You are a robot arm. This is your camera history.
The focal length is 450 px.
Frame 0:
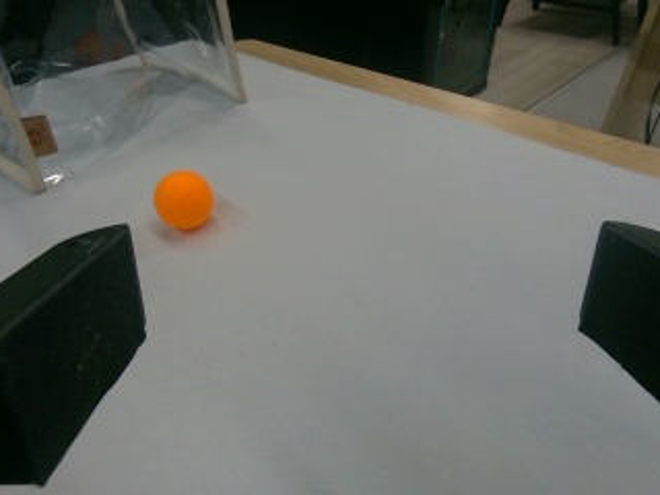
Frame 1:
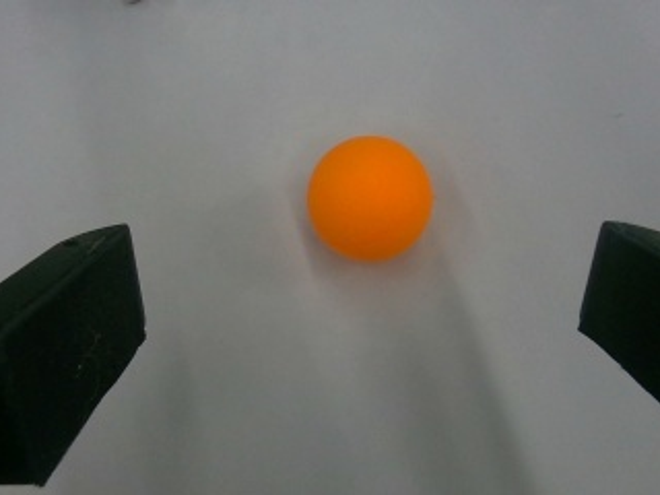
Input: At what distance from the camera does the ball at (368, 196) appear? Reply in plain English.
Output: The camera depth at the ball at (368, 196) is 5.2 in.
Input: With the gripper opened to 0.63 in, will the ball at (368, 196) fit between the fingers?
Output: Nope
